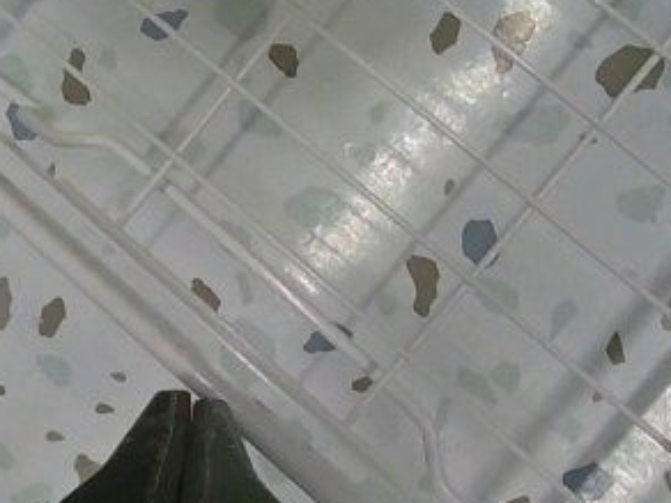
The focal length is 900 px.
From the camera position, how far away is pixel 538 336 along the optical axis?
0.941 ft

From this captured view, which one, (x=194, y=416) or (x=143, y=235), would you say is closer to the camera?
(x=194, y=416)

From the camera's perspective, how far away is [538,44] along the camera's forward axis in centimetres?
29.4

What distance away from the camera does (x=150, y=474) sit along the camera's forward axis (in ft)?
0.339

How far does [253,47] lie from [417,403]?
0.418 ft

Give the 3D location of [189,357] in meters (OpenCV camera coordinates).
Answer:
(-0.025, 0.018, 0.149)

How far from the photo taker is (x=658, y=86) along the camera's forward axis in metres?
0.292

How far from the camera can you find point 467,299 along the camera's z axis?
29.1cm

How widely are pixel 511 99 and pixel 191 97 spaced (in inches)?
4.07

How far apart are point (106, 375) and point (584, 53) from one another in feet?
0.610

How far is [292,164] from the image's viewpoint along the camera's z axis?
294 mm

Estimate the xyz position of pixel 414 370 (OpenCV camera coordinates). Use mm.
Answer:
(25, 38, 290)

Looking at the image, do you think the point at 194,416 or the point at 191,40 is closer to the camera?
the point at 194,416

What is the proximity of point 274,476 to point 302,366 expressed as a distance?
1.45 inches

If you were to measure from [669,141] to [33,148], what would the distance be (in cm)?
20.6

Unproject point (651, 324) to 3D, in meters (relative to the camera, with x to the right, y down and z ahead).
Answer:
(0.097, 0.023, 0.289)

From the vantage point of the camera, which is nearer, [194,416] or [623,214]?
[194,416]

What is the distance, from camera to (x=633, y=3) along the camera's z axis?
293 mm

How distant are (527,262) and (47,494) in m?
0.175

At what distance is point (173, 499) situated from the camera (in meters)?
0.098

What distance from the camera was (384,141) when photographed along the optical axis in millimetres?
293
